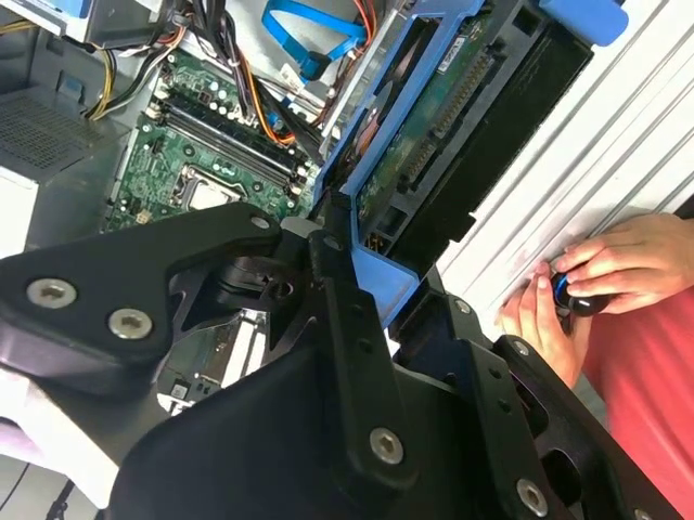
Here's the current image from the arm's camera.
Operator: I need the actual distance from point x=416, y=472 to point x=312, y=486, not the on-screen one.
Robot: 16 mm.
Operator: Between point x=312, y=486 and point x=666, y=157, which is at greater depth?
A) point x=666, y=157 B) point x=312, y=486
Robot: A
Operator: what depth is point x=621, y=316 at
A) 959 mm B) 420 mm C) 635 mm
Robot: C
Operator: Nearer to camera: point x=537, y=492, or point x=307, y=198?
A) point x=307, y=198 B) point x=537, y=492
Robot: B
Operator: Quick one: depth of point x=416, y=472?
A) 64 mm B) 37 mm
Robot: A
Operator: Distance of point x=537, y=492 relative to point x=126, y=330?
A) 73 mm B) 272 mm C) 38 mm D) 141 mm
Robot: A
